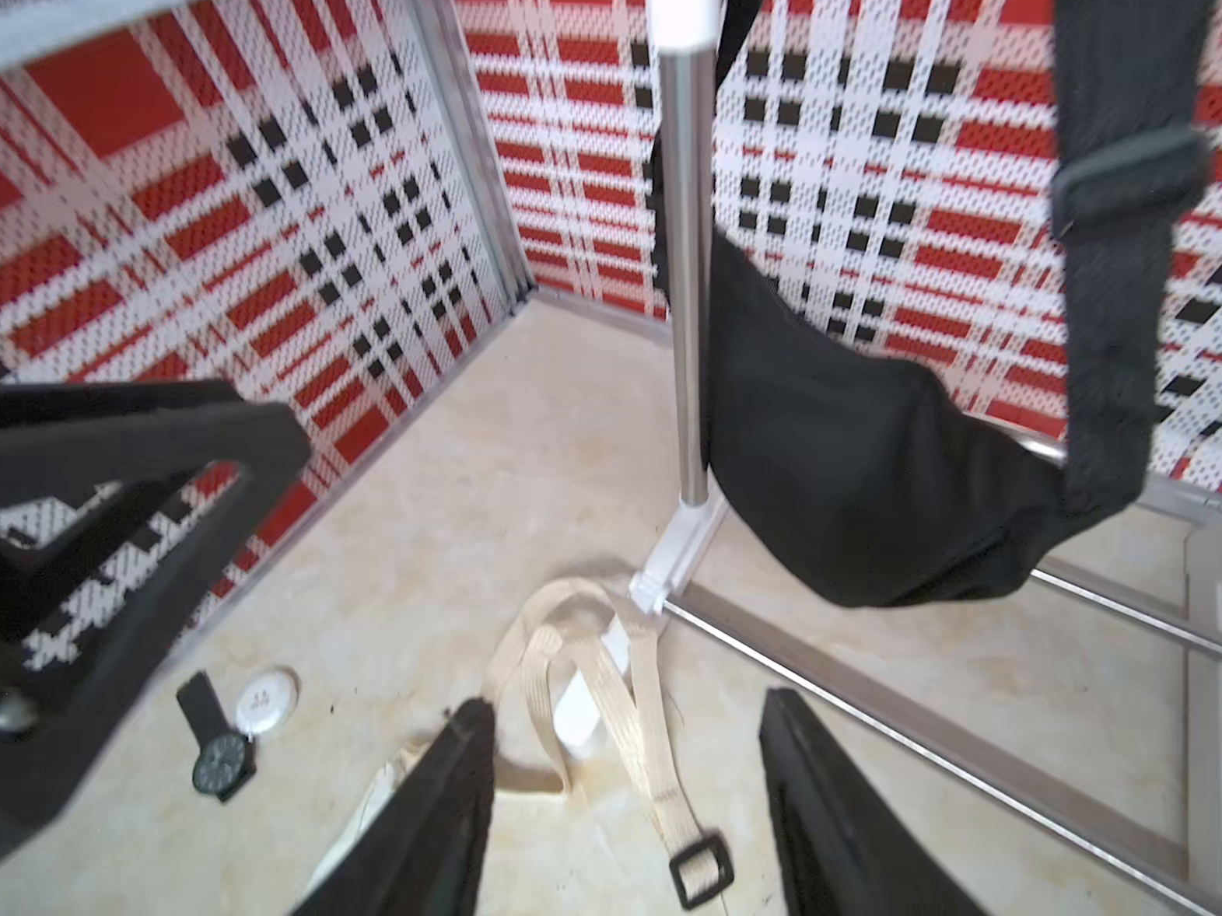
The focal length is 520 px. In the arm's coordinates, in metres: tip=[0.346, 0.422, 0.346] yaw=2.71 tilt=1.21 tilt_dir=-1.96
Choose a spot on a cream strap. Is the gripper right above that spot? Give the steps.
Cream strap: pixel (643, 742)
Going straight down, the gripper lands at: (681, 895)
Error right in the image ≈ -0.021 m
Error up in the image ≈ 0.079 m
Image right, in the arm's axes = (cos(yaw), sin(yaw)) = (cos(2.71), sin(2.71)) = (-0.908, 0.418)
Image up, in the arm's axes = (-sin(yaw), cos(yaw)) = (-0.418, -0.908)
Move = error right × image right + error up × image up = -0.021 × (-0.908, 0.418) + 0.079 × (-0.418, -0.908) = (-0.014, -0.081) m
Goal = tip + move = (0.346, 0.422) + (-0.014, -0.081) = (0.332, 0.341) m
Distance to move = √((-0.014)² + (-0.081)²) = 0.082 m
Lined up (within 0.02 m)? 0.082 ≥ 0.02, so no
